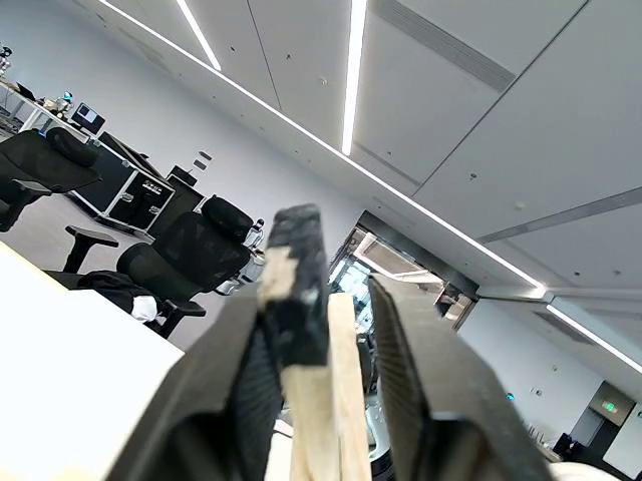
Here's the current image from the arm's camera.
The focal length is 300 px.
* **the leg at <319, 402> z-depth:** 8.0 cm
* **point <88, 338> or point <314, 284> farther away:** point <88, 338>
* **depth difference (point <477, 76> farther than point <28, 334>):** 151.5 cm
* **distance the leg at <319, 402> to point <28, 334>:** 59.0 cm
* **camera depth of point <126, 417>:** 43.0 cm
* **farther-by point <504, 72> vs point <198, 388>:** 179.4 cm
